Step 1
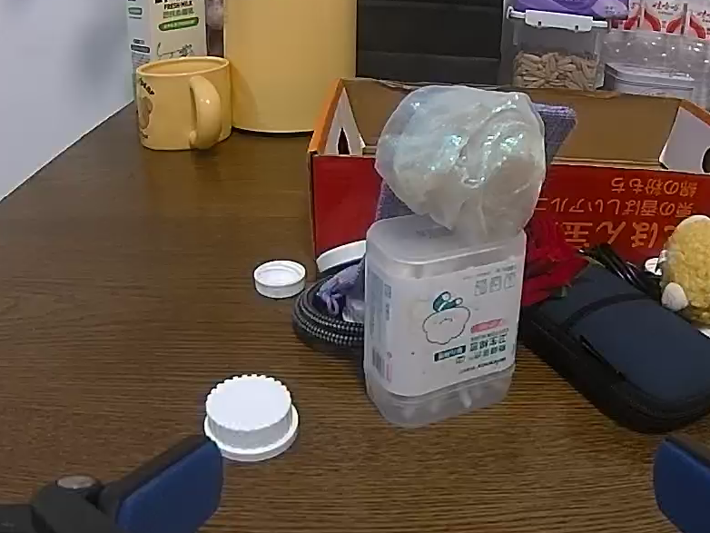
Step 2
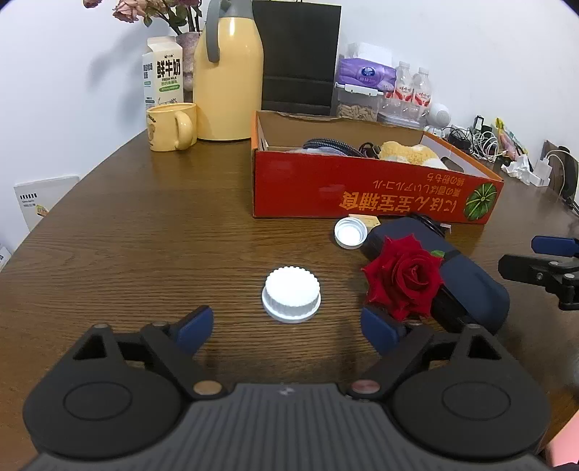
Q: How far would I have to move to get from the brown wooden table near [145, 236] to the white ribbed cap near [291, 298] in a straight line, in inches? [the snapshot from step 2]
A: 6.4 inches
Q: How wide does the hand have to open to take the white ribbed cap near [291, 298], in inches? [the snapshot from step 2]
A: 1.6 inches
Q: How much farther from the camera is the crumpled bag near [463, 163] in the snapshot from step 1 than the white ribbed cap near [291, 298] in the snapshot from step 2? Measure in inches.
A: 2.6 inches
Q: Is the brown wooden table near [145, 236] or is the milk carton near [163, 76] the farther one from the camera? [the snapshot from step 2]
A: The milk carton
